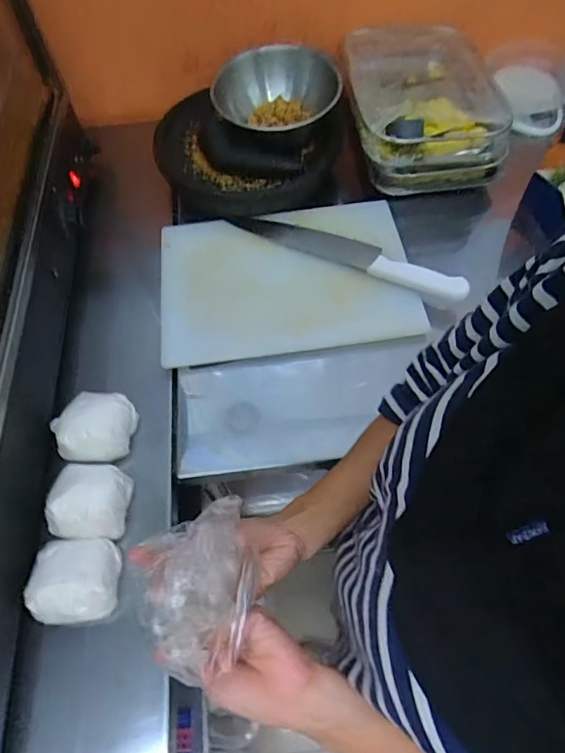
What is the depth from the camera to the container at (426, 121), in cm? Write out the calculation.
Edges: (351, 110), (511, 111)
Physical size across the view ≈ 24.2 cm
Apparent size = √((511 - 351)² + (111 - 110)²) = 160 px
Focal length ≈ 500 px
Distance = focal length · physical size / apparent size = 500 · 24.2 / 160 = 75.6 cm
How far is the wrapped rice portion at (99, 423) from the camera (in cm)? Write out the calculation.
Edges: (49, 425), (137, 425)
Physical size across the view ≈ 10.2 cm
Apparent size = 137 - 49 = 88 px
Distance = focal length · physical size / apparent size = 500 · 10.2 / 88 = 58.0 cm
